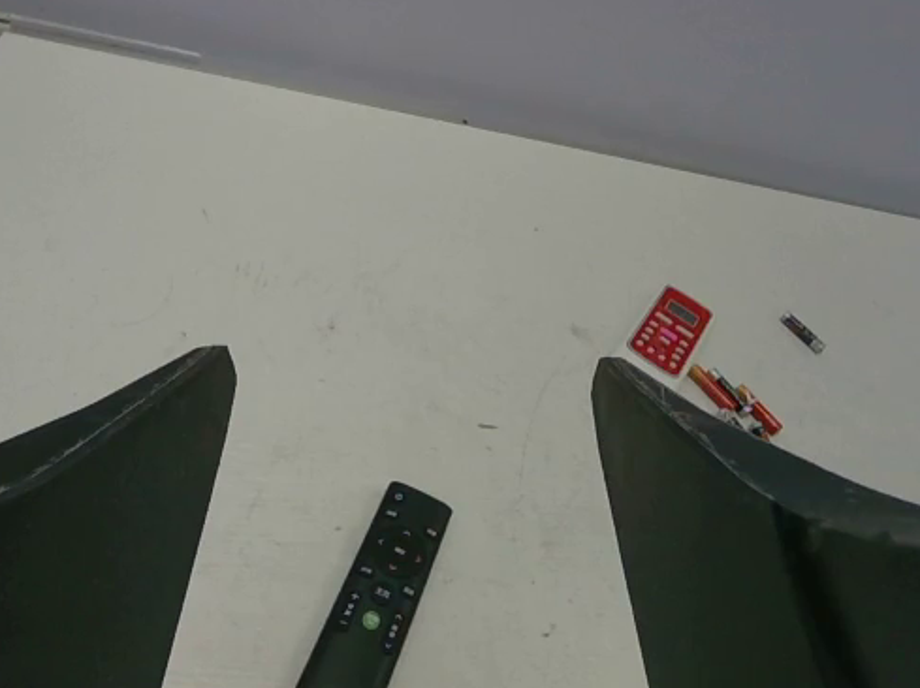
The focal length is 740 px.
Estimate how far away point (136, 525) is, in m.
0.10
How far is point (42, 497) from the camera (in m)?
0.08
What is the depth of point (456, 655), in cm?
37.7
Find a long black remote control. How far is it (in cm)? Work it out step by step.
Position in the image: (348, 672)
Edge pixels: (336, 603), (405, 634)
Size in pixels = √((405 − 336)² + (634 − 603)²) = 76 px
Actual size ≈ 3.7 cm
Distance from the camera = focal length × actual size ÷ size in pixels = 740 × 3.7 ÷ 76 = 36.0 cm
